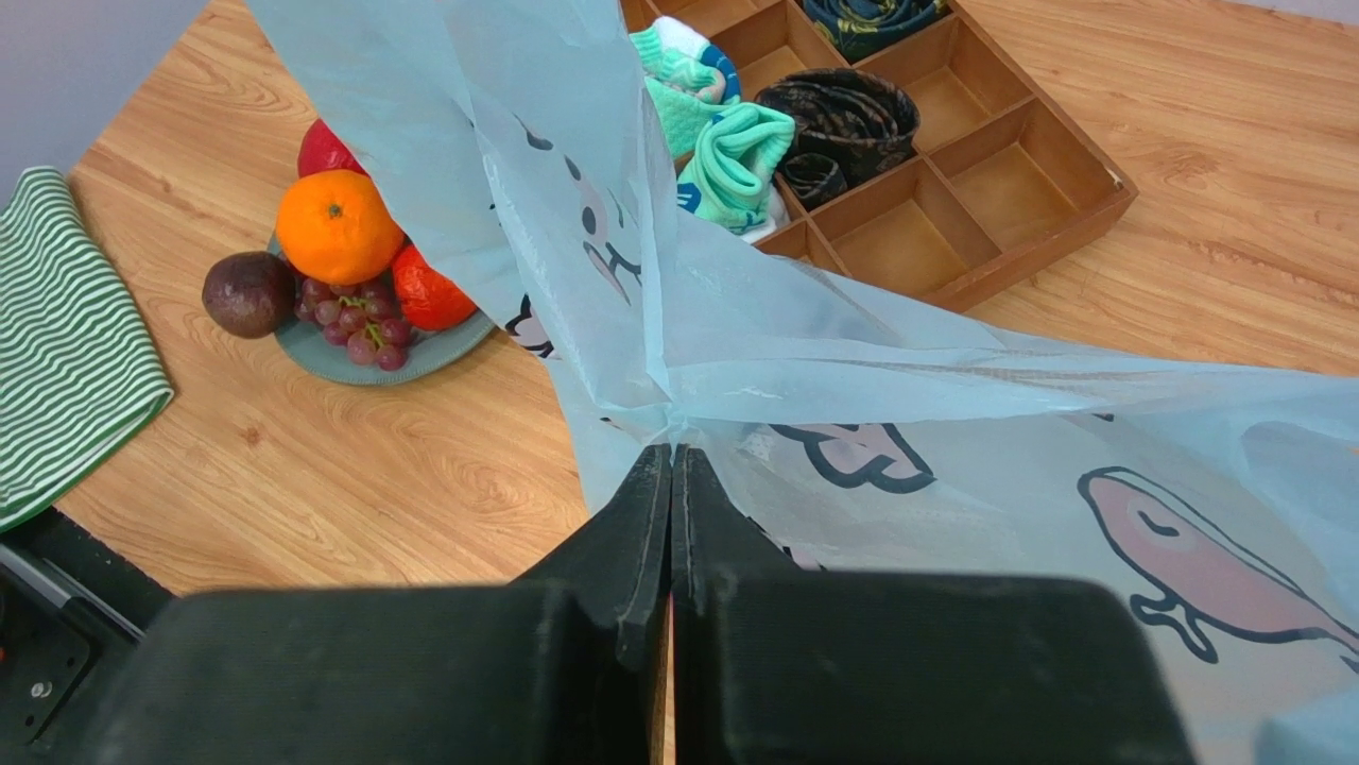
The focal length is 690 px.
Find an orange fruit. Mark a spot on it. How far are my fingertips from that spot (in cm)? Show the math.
Where the fingertips would meet: at (667, 459), depth ≈ 14.9 cm
Orange fruit: at (342, 237), depth ≈ 42.5 cm
Ahead = object depth − fingertip depth = 42.5 − 14.9 = 27.6 cm
Right of the fingertips ≈ -20.4 cm
Down from the fingertips ≈ -10.6 cm
Total distance = √(ahead² + right² + down²) = √(27.6² + (-20.4)² + (-10.6)²) = 35.9 cm
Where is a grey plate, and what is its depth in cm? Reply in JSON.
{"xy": [436, 349], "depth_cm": 48.0}
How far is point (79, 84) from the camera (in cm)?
64.9
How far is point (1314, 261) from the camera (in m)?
0.414
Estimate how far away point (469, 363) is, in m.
0.492
